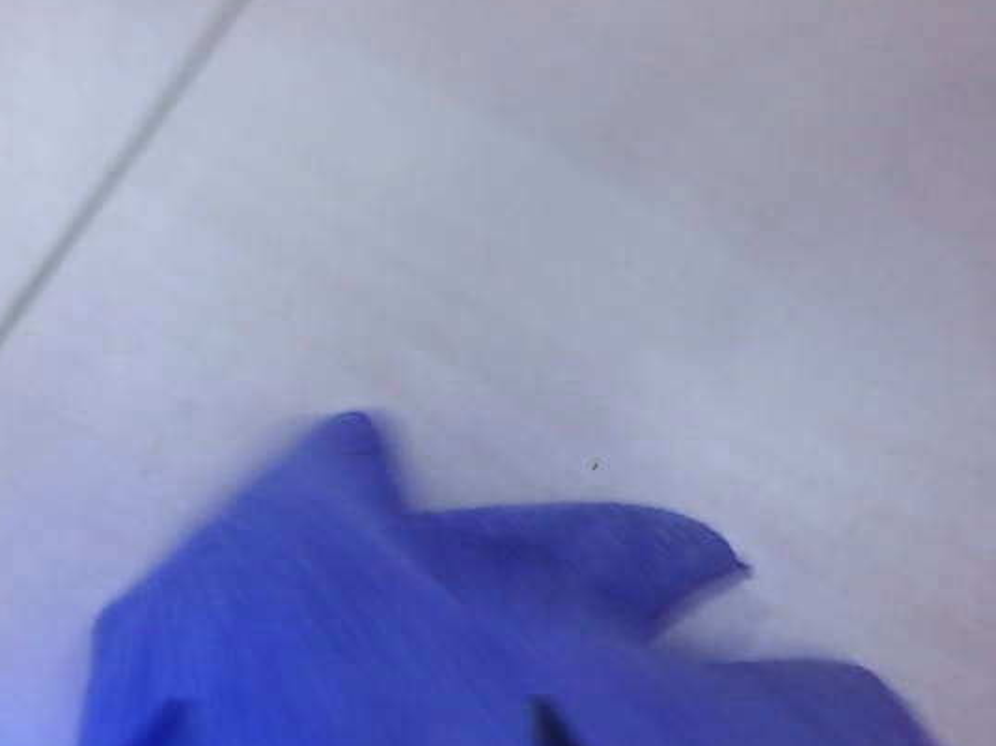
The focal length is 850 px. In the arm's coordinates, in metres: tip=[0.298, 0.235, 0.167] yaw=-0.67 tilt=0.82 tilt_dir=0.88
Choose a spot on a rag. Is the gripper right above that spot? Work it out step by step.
Rag: at (450, 681)
Spot straight below the gripper: (398, 654)
Gap right in the image ~ 0.013 m
Gap up in the image ~ -0.006 m
Image right, in the arm's axes = (cos(yaw), sin(yaw)) = (cos(-0.67), sin(-0.67)) = (0.784, -0.621)
Image up, in the arm's axes = (-sin(yaw), cos(yaw)) = (0.621, 0.784)
Move = gap right * image right + gap up * image up = 0.013 * (0.784, -0.621) + (-0.006) * (0.621, 0.784) = (0.006, -0.013) m
Target = tip + move = (0.298, 0.235) + (0.006, -0.013) = (0.304, 0.222) m
Distance to move = sqrt(0.006**2 + (-0.013)**2) = 0.014 m
Lined up (within 0.02 m)? 0.014 < 0.02, so yes
